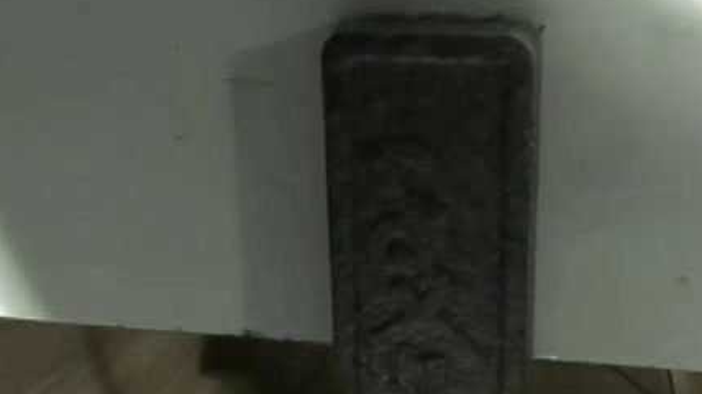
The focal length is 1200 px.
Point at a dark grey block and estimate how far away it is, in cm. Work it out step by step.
Pixel: (428, 77)
Edge pixels: (332, 266), (532, 266)
Size in pixels = 532 - 332 = 200 px
Real size ~ 4.9 cm
Distance from the camera = focal length * real size / size in pixels = 1200 * 4.9 / 200 = 29.4 cm
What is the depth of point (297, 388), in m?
1.018
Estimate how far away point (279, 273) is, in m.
0.326
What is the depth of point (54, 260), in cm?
33.1
